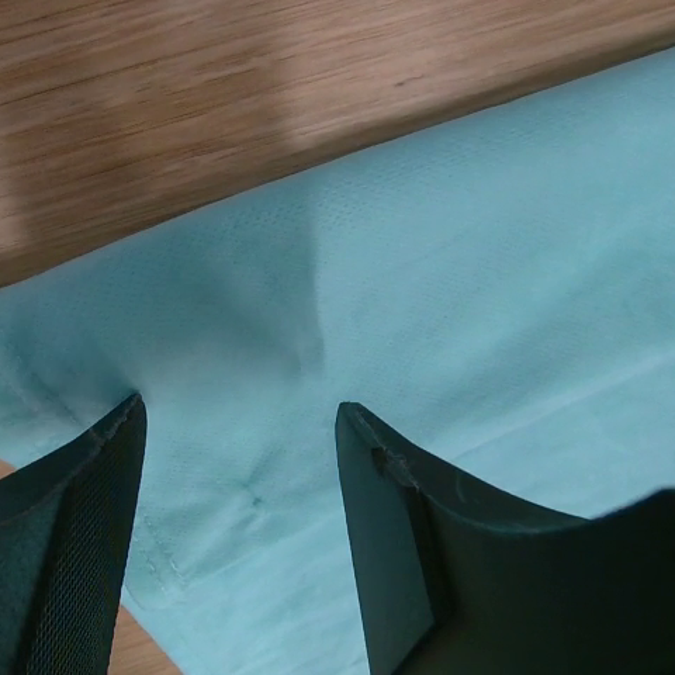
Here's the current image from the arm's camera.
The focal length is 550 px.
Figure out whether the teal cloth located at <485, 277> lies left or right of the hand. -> right
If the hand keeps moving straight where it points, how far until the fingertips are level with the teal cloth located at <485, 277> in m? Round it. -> 0.03 m
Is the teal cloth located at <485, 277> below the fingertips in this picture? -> no
